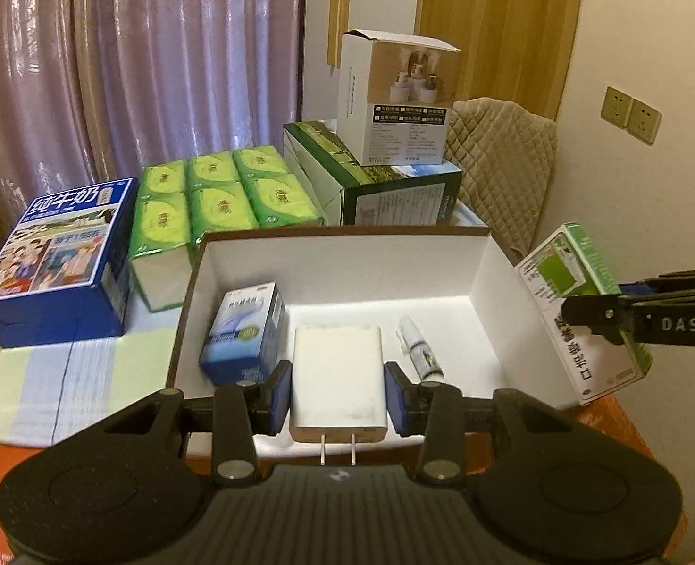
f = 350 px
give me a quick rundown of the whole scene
A gripper is holding a plug-in charger over an open bin on a table, with a small carton and a tube inside the bin. A second gripper on the right is holding another carton by the bin's edge. Behind the bin are more cartons and wrapped packs, with a curtain and a chair further back.

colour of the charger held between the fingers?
The charger is white.

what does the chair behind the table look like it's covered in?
It looks like a quilted fabric cover.

If I'm looking through this camera, how far away is the open white-lined storage box located at column 485, row 285?
42 centimetres.

